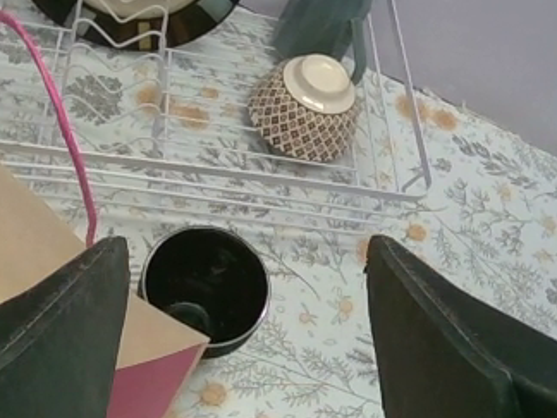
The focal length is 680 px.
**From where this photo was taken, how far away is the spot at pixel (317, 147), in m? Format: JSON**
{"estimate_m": 0.650}

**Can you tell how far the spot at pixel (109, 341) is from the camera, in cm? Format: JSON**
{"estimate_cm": 13.3}

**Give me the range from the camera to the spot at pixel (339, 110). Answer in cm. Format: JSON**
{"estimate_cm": 63.8}

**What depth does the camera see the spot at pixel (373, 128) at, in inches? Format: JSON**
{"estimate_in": 28.9}

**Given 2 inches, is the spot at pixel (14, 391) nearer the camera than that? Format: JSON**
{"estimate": false}

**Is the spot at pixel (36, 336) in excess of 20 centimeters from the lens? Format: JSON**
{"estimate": false}

